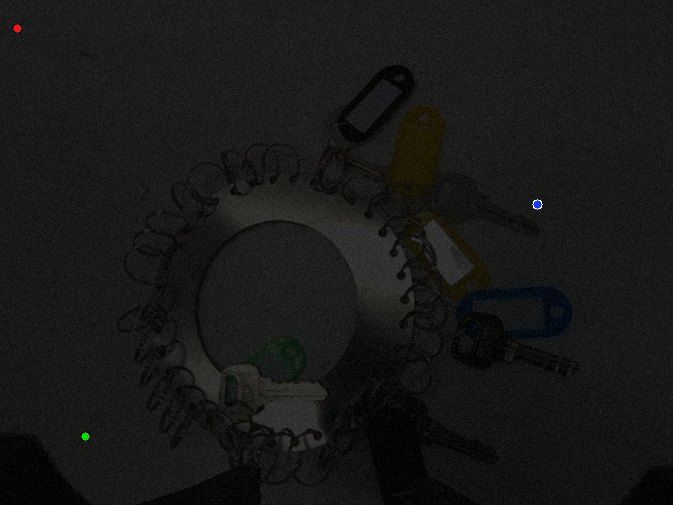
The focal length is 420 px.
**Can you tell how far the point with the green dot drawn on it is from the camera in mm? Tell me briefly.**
That's 216 mm.

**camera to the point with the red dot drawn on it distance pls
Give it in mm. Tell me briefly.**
Roughly 271 mm.

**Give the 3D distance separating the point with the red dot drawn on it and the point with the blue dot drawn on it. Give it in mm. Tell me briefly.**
Around 337 mm, point to point.

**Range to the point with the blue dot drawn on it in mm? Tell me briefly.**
Its depth is about 185 mm.

